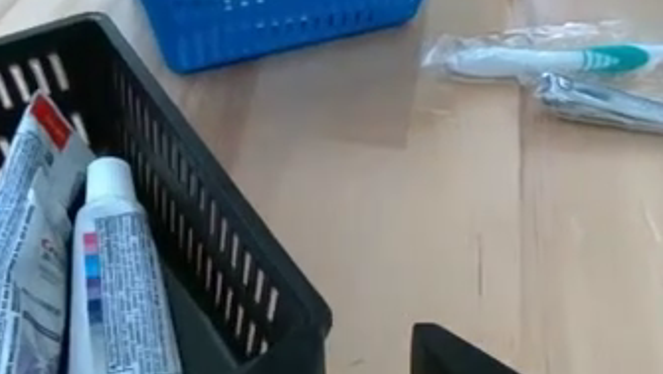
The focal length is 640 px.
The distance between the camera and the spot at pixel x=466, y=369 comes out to 3.3 in.
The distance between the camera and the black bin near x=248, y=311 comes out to 7.1 in.
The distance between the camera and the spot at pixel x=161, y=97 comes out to 7.9 in.
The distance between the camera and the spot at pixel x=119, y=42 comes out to 8.6 in.
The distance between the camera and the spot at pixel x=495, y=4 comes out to 13.7 in.
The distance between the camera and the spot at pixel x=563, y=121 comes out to 11.2 in.
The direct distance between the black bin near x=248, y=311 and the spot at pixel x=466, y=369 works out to 4.2 in.
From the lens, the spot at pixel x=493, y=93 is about 11.6 in away.
